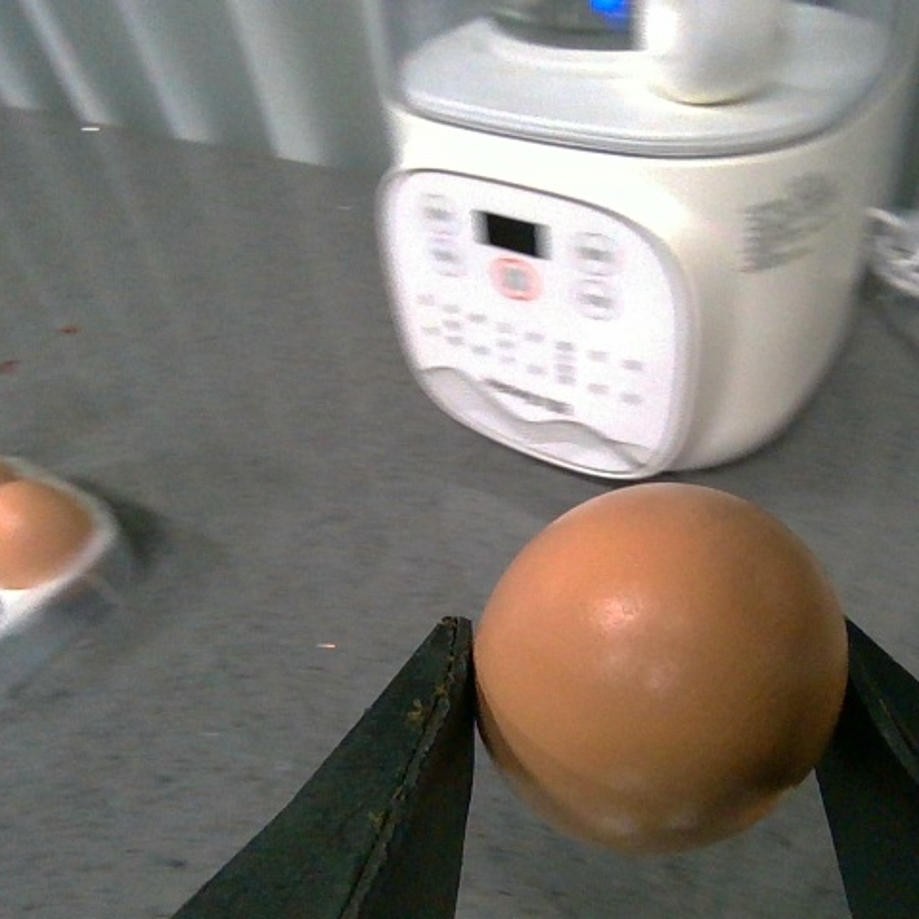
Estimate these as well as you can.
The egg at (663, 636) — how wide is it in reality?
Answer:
4.3 cm
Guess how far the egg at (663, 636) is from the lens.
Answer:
7.6 cm
